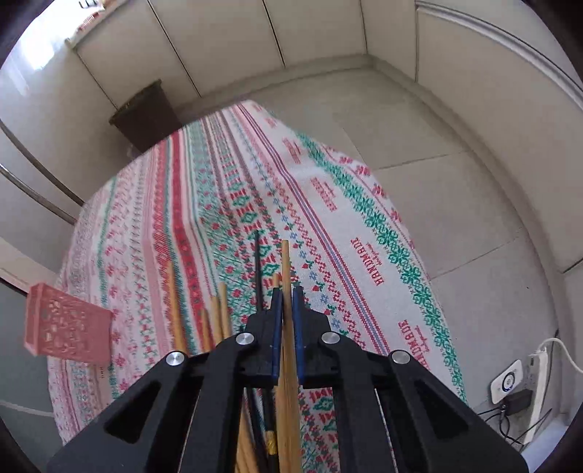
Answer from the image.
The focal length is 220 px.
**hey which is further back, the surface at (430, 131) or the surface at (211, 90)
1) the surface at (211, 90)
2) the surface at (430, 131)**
1) the surface at (211, 90)

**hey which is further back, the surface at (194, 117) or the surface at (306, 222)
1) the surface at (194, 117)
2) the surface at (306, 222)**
1) the surface at (194, 117)

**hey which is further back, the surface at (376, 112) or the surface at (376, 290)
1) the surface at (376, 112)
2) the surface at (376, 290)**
1) the surface at (376, 112)

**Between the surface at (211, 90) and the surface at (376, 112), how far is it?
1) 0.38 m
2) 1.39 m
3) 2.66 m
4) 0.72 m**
4) 0.72 m

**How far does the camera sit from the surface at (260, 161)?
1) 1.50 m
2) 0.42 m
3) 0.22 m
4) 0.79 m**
3) 0.22 m

